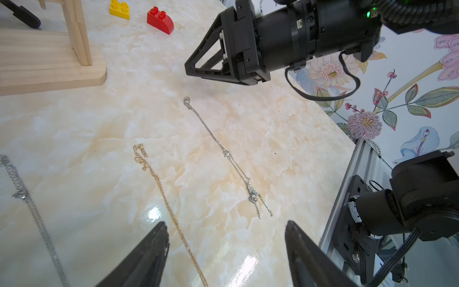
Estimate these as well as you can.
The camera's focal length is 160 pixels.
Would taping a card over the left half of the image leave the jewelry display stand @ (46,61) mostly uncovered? no
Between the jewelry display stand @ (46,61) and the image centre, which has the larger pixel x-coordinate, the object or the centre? the centre
